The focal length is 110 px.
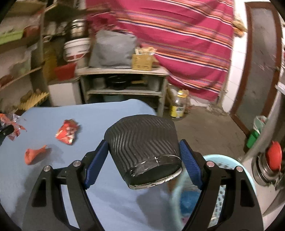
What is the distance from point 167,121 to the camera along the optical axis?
0.128 m

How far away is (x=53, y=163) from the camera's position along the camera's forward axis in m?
0.217

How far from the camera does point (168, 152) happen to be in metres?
0.089

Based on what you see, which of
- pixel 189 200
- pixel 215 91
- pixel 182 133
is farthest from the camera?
pixel 215 91

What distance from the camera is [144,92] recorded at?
3.223 ft

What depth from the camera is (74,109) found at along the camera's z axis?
1.423 ft

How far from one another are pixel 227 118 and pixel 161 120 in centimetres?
173.2

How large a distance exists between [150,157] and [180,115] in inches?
47.69

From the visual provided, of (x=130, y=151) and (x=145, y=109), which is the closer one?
(x=130, y=151)

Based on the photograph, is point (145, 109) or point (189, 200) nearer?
point (189, 200)

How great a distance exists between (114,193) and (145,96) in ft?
3.490

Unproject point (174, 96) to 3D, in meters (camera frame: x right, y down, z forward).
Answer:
(0.358, -0.212, 1.222)

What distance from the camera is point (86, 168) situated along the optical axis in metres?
0.067

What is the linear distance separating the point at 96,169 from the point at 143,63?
34.87 inches

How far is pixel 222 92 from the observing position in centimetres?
138.0

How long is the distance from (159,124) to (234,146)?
128.8cm

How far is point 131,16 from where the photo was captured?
0.834 metres

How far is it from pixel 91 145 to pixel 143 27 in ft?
3.934

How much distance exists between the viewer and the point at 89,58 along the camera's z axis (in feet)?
3.288

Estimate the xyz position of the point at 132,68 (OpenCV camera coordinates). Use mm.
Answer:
(-81, -389, 863)

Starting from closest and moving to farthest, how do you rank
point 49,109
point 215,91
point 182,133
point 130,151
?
point 130,151 < point 49,109 < point 182,133 < point 215,91

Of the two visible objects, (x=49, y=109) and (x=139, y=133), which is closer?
(x=139, y=133)

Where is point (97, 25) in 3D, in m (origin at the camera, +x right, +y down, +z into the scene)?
(-0.509, -1.013, 0.894)
